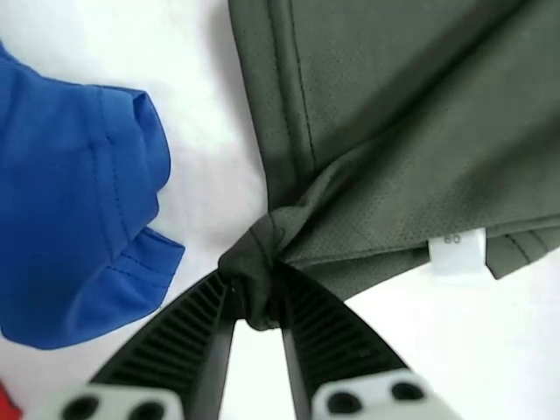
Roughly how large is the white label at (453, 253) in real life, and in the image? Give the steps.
True size ≈ 1.7 cm
Edge pixels: (429, 256), (484, 251)
Apparent size = √((484 − 429)² + (256 − 251)²) = 55 px
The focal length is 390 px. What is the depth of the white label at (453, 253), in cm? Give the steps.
Distance = focal length × true size ÷ apparent size = 390 × 1.7 ÷ 55 = 12.1 cm
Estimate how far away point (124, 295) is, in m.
0.146
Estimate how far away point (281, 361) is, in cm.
16.0
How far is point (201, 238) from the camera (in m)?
0.147
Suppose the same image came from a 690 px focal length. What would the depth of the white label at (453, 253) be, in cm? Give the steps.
Distance = focal length × true size ÷ apparent size = 690 × 1.7 ÷ 55 = 21.3 cm
